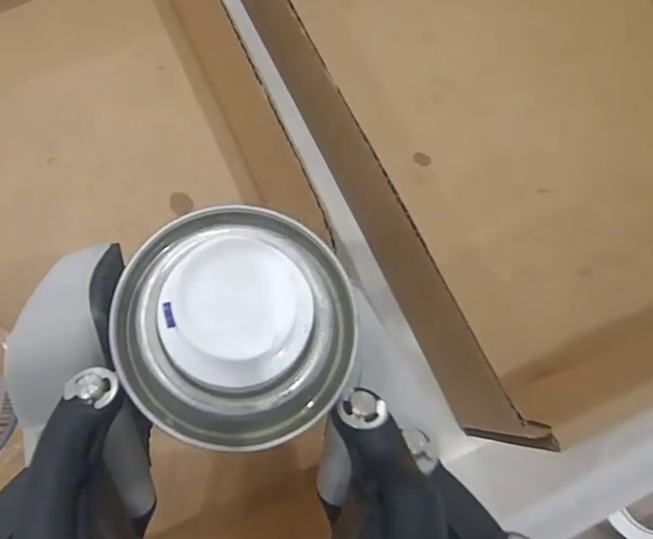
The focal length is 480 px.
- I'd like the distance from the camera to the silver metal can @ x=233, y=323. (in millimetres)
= 91
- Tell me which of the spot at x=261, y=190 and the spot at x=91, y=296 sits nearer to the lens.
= spot at x=91, y=296
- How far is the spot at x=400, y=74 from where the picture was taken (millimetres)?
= 245
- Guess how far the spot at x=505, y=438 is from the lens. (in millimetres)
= 169
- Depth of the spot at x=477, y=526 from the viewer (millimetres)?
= 84
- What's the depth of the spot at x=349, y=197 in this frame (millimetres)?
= 211
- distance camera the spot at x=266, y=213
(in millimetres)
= 103
